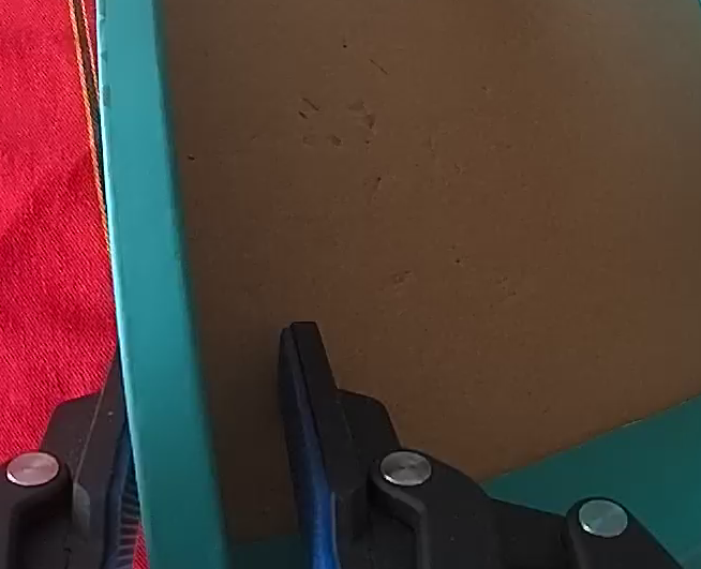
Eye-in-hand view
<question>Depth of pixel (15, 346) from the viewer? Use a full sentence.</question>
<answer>The z-distance from the camera to pixel (15, 346) is 12cm.</answer>
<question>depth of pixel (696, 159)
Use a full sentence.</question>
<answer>Seen from the camera, pixel (696, 159) lies at a depth of 17cm.</answer>
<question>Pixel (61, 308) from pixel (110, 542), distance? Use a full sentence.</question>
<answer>The 3D distance between pixel (61, 308) and pixel (110, 542) comes to 7cm.</answer>
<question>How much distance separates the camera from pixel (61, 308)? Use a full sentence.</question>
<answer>The range from the camera to pixel (61, 308) is 13cm.</answer>
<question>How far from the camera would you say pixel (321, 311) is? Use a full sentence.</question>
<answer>The distance from the camera to pixel (321, 311) is 14cm.</answer>
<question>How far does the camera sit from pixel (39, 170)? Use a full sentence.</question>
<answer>The distance from the camera to pixel (39, 170) is 13cm.</answer>
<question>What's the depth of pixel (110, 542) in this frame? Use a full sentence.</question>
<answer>The estimated depth of pixel (110, 542) from the camera is 7cm.</answer>
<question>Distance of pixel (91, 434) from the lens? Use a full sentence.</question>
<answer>Along the camera's viewing axis, pixel (91, 434) is 9cm out.</answer>
